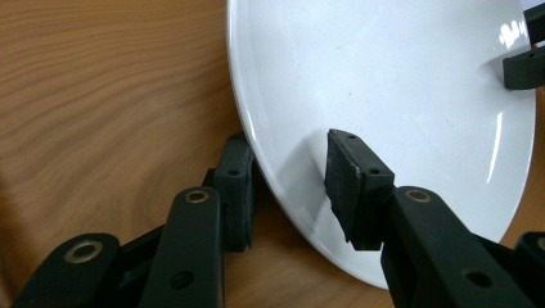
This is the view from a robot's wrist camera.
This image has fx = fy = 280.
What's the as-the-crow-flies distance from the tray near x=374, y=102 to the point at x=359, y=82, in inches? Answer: 0.5 inches
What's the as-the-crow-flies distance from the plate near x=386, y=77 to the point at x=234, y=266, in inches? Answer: 4.5 inches
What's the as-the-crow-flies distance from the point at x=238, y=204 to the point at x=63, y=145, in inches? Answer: 2.7 inches
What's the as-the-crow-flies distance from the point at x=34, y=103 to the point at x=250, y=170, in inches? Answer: 3.1 inches
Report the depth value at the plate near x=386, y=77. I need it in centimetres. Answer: 14.1 centimetres
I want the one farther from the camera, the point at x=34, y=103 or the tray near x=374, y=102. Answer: The tray near x=374, y=102
